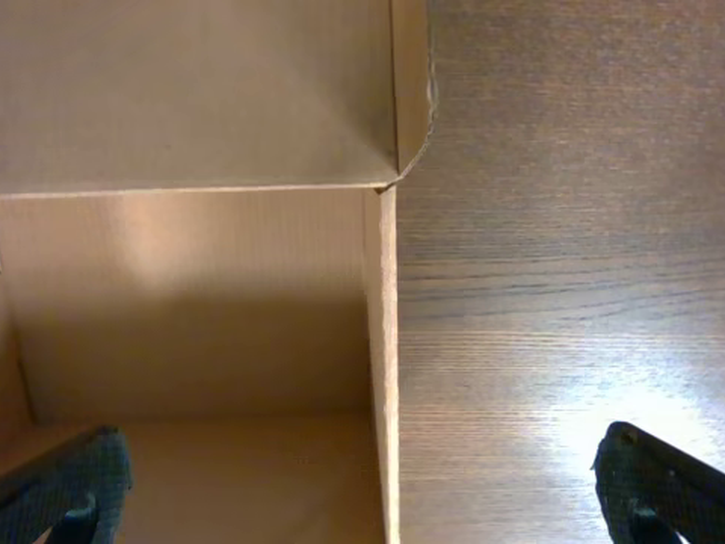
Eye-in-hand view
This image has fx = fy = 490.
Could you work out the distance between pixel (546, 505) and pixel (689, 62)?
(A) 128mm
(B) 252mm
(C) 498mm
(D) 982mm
B
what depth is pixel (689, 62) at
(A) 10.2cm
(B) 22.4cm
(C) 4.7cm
B
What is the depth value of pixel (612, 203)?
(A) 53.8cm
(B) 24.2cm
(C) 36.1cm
B
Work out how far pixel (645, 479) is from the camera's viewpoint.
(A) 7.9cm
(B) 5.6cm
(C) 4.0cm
A
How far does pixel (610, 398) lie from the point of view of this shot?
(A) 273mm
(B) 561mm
A
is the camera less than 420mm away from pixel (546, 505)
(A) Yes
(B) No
A
